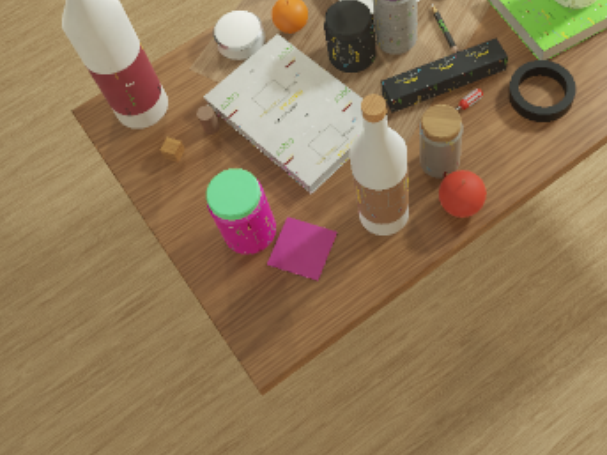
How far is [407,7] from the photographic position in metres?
1.251

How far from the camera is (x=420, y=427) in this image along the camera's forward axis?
1.851 m

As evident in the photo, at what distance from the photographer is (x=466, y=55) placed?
4.245 feet

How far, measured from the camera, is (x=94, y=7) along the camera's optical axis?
112.7cm

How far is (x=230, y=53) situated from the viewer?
4.514 ft

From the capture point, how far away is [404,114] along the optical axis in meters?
1.307

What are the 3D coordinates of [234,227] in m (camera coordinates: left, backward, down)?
(0.095, -1.148, -0.001)

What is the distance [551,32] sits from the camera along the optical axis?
129.6cm

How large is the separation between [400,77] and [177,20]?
1.302 meters

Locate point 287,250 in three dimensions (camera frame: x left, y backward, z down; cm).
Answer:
(2.3, -123.3, 3.3)

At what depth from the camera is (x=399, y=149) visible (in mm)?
1048

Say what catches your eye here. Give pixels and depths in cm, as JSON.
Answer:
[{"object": "tile", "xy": [301, 248], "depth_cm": 123.1}, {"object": "bottle", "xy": [379, 170], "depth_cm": 105.0}, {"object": "jar", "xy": [241, 211], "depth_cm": 112.2}]
